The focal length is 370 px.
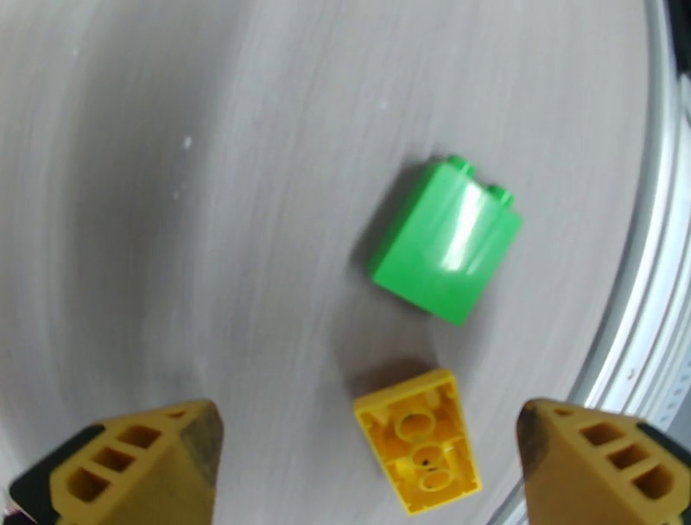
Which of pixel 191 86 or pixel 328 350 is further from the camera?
pixel 328 350

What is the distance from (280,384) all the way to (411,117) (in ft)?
0.323

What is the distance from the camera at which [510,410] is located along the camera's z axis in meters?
0.132

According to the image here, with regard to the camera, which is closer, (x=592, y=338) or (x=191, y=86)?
(x=191, y=86)

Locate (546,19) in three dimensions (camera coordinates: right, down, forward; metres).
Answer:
(0.070, -0.088, 0.099)

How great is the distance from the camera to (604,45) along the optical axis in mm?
103

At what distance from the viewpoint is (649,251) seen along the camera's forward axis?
12.3 centimetres

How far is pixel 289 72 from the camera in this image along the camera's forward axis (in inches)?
3.84

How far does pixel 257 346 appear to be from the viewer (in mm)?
115

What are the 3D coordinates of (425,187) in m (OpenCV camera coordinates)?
(0.017, -0.017, 0.095)

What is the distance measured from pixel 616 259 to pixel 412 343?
0.094m

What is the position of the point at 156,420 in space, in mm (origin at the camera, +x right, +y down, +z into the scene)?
(-50, 41, 70)

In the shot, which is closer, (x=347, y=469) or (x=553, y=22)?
(x=553, y=22)

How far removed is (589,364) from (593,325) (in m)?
0.021

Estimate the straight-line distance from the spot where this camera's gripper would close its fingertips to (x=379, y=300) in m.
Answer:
0.042

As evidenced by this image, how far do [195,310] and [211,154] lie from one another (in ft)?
0.168

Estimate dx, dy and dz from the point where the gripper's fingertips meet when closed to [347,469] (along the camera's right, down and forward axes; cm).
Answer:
(-0.8, 4.2, 4.0)

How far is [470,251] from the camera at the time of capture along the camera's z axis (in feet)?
0.323

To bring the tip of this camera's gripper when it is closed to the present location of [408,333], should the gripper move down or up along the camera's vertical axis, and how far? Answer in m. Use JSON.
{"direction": "up", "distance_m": 0.021}

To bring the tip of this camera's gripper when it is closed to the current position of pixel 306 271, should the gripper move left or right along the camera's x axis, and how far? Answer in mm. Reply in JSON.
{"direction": "left", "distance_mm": 19}

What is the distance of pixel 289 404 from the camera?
12.1cm

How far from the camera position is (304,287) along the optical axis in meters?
0.112

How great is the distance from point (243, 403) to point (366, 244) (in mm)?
74

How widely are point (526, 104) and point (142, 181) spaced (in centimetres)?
13.1

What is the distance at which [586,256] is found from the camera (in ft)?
0.394
